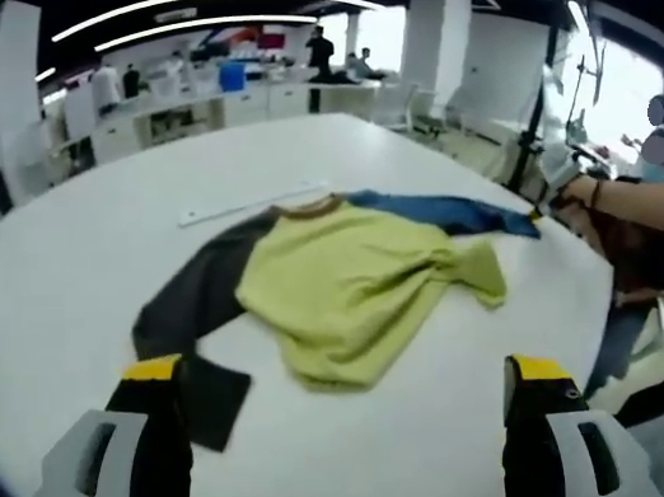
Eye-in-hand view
**Find which of the blue sleeve at (436, 211) and the dark grey sleeve at (190, 322) lies farther from the camera. Tell me briefly.**
The blue sleeve is further.

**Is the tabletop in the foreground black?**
No, the tabletop is white.

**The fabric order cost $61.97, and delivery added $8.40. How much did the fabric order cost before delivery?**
The fabric order cost $61.97.

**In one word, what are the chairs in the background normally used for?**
Sitting

**Which sits in front relative to the camera, the long white strip at (252, 204) or pixel (252, 243)? Tell me briefly.**
pixel (252, 243)

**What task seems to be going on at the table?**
A long-sleeved shirt seems to be being spread out or folded on the table.

